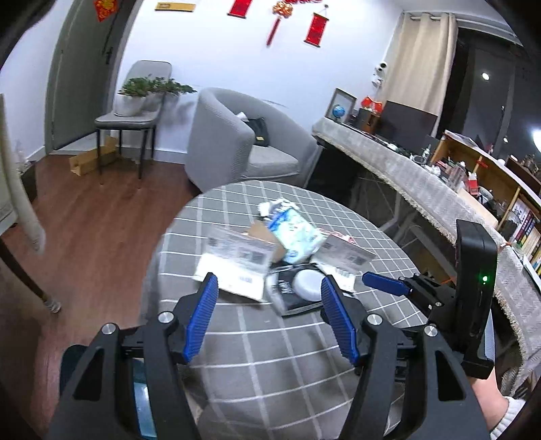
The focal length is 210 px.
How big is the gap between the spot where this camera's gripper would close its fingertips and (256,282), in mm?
95

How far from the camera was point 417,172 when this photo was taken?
79.7cm

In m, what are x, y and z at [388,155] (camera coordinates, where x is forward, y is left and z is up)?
(0.976, -0.669, 0.385)

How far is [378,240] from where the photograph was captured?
1.383 feet

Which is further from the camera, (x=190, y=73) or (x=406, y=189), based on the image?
(x=190, y=73)

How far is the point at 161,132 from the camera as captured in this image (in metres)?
1.386

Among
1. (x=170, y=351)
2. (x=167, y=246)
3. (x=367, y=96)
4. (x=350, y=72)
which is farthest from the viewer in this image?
(x=367, y=96)

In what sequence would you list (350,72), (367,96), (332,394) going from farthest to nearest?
(367,96) > (350,72) > (332,394)

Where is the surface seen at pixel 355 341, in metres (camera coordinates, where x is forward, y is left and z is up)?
(0.063, -0.032, -0.044)

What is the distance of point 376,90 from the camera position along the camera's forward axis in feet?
4.918

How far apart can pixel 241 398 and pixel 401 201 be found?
4.267 ft

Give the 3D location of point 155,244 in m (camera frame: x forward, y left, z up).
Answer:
(0.855, 0.525, -0.096)

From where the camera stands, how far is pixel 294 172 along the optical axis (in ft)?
4.401

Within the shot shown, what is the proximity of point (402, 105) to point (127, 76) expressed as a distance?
214.2 centimetres

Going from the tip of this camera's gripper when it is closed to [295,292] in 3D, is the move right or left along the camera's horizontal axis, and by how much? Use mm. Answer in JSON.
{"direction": "right", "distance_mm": 28}

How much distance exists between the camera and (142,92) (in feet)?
2.835

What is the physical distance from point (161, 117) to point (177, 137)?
22.7 centimetres

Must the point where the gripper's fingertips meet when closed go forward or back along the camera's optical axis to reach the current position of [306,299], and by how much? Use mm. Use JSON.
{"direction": "forward", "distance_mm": 71}

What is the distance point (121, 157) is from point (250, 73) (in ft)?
4.055

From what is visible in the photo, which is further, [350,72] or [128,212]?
[350,72]

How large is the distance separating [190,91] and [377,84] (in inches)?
64.87

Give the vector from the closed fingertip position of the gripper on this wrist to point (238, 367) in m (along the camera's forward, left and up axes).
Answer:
(0.013, 0.026, -0.087)

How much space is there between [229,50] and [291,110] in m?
0.716

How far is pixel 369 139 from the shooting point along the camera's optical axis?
3.647 feet

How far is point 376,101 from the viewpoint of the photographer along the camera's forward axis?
1.524m

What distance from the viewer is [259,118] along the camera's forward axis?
1.363 meters

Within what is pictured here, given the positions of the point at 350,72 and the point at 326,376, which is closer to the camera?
the point at 326,376
